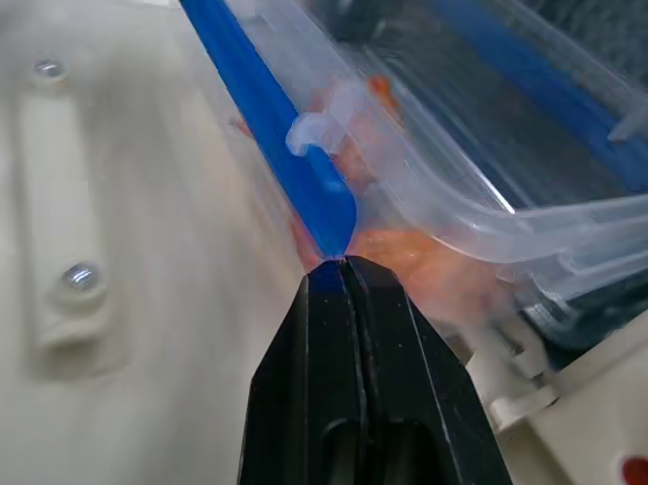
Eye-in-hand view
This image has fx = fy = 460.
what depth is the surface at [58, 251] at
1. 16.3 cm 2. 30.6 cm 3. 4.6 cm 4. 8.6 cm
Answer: 1
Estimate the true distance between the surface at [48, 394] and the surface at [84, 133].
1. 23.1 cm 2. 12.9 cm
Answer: 2
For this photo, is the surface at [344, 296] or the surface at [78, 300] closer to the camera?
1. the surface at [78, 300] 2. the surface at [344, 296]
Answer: 2
